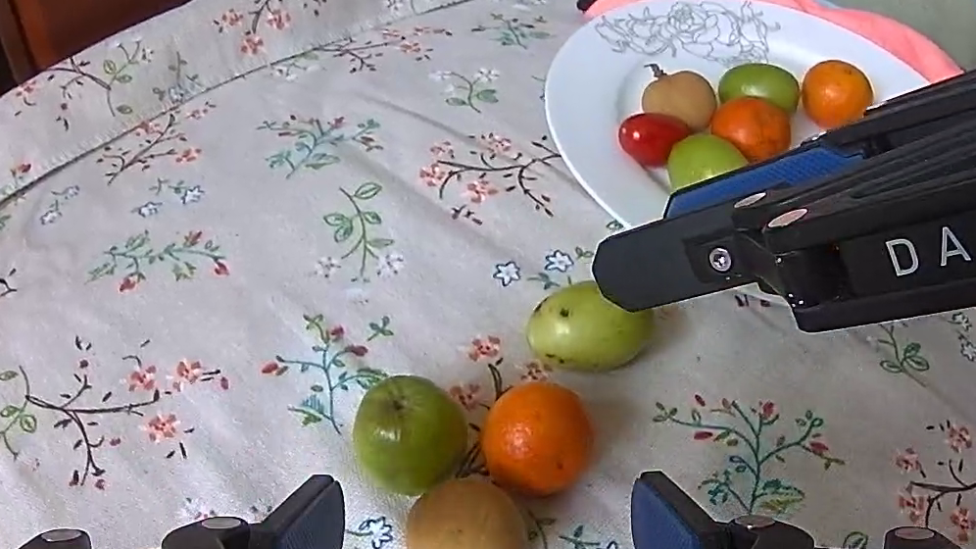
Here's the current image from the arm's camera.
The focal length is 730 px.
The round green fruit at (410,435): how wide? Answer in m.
0.029 metres
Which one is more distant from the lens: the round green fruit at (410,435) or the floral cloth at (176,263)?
the floral cloth
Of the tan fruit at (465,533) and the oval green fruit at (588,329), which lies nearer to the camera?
the tan fruit
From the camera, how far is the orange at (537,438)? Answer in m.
0.180 metres
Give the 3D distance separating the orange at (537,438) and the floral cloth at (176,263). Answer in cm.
14.5 centimetres
